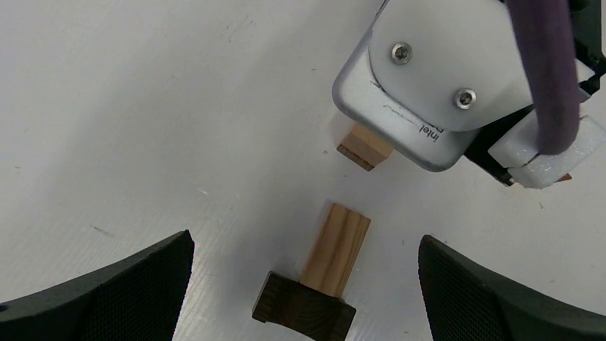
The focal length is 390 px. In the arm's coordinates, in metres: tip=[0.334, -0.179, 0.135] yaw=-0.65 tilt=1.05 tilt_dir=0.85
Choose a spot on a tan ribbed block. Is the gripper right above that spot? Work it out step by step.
Tan ribbed block: at (338, 245)
Going straight down, the gripper lands at: (287, 248)
Gap right in the picture: about 0.034 m
Gap up in the picture: about 0.002 m
Picture right, in the arm's axes = (cos(yaw), sin(yaw)) = (cos(-0.65), sin(-0.65)) = (0.796, -0.605)
Picture up, in the arm's axes = (-sin(yaw), cos(yaw)) = (0.605, 0.796)
Move = gap right * picture right + gap up * picture up = 0.034 * (0.796, -0.605) + 0.002 * (0.605, 0.796) = (0.028, -0.019) m
Target = tip + move = (0.334, -0.179) + (0.028, -0.019) = (0.362, -0.198) m
Length of the move = sqrt(0.028^2 + (-0.019)^2) = 0.034 m
Lined up (within 0.02 m)? 0.034 >= 0.02, so no
